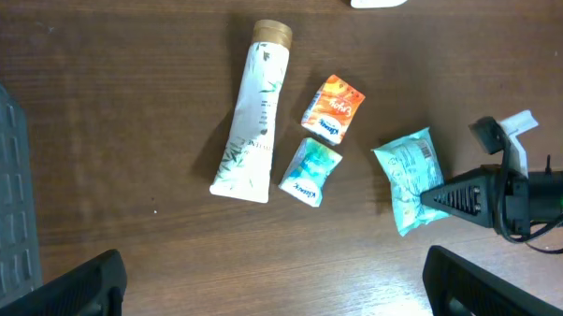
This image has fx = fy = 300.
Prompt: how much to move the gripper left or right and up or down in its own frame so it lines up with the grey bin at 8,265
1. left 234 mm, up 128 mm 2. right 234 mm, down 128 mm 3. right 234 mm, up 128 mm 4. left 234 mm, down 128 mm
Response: 4. left 234 mm, down 128 mm

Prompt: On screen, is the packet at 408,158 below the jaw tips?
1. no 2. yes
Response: 1. no

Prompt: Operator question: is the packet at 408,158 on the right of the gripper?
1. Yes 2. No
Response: 1. Yes

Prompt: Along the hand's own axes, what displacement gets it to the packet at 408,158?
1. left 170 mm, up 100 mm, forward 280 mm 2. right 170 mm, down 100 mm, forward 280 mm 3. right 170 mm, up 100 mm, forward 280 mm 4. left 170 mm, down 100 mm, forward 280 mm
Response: 2. right 170 mm, down 100 mm, forward 280 mm

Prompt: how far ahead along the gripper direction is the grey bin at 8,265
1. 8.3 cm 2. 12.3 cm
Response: 2. 12.3 cm

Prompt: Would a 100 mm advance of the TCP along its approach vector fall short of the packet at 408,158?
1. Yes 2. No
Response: 1. Yes

